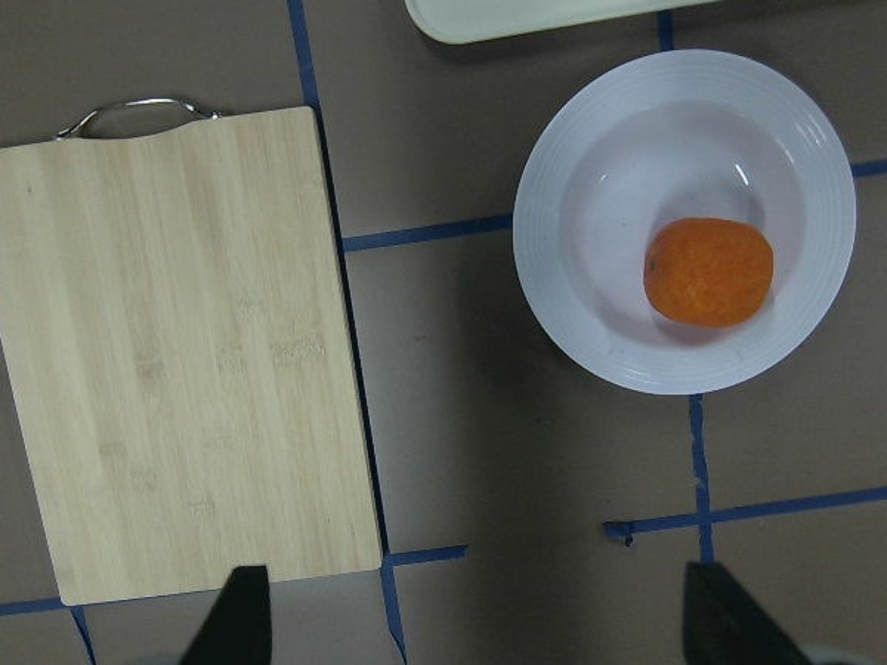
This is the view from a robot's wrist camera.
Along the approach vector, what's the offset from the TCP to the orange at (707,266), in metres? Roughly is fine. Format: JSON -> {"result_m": 0.27}
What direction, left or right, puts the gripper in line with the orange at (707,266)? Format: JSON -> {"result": "right"}
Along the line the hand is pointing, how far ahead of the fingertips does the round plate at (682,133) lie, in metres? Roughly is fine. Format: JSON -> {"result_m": 0.31}
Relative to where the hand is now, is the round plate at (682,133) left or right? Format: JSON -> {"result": "right"}
